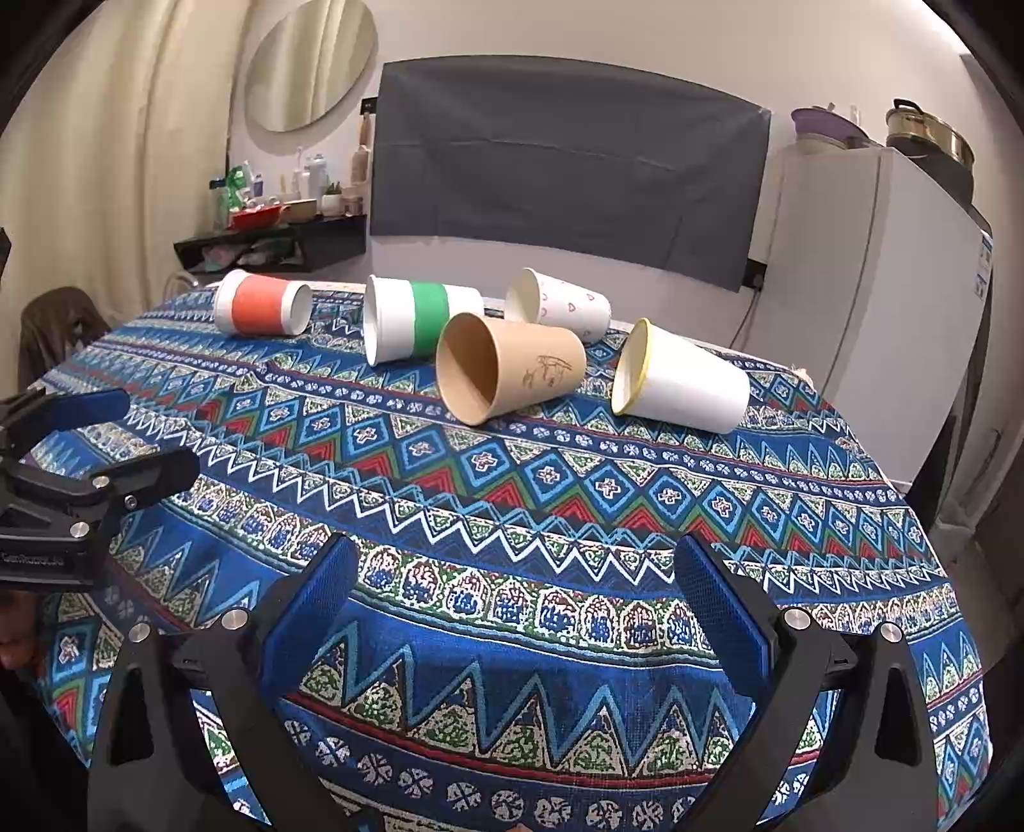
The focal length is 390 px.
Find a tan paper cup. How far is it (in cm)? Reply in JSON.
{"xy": [506, 383], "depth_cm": 22.2}
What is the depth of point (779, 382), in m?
0.364
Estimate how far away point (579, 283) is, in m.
1.080
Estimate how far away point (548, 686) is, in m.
0.118
